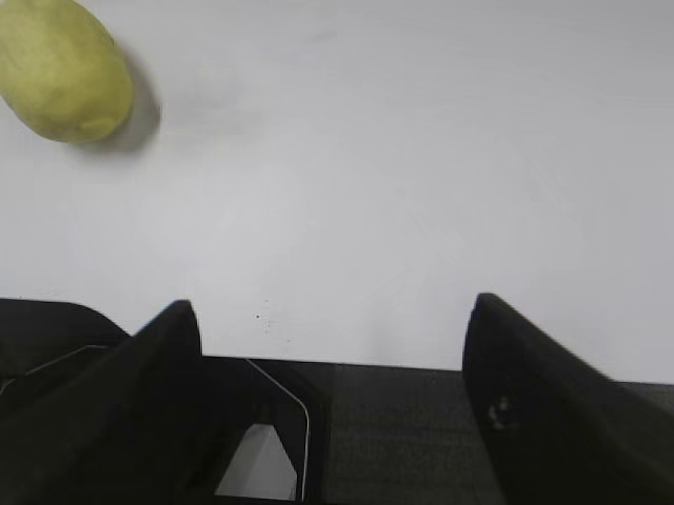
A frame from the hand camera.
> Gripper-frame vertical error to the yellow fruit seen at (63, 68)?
up: 42 mm
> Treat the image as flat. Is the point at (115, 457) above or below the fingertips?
below
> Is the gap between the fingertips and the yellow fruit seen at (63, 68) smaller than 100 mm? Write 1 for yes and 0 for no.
0
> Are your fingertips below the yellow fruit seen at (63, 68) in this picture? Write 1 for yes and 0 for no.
1
